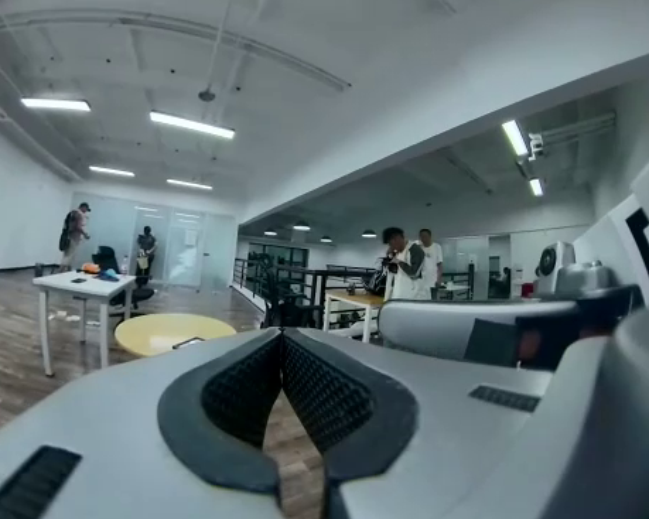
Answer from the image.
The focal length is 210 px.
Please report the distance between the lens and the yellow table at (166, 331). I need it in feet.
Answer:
2.9 ft
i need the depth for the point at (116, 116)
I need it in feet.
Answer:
8.1 ft
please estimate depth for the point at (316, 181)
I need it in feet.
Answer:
9.6 ft
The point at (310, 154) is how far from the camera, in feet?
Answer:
10.1 ft
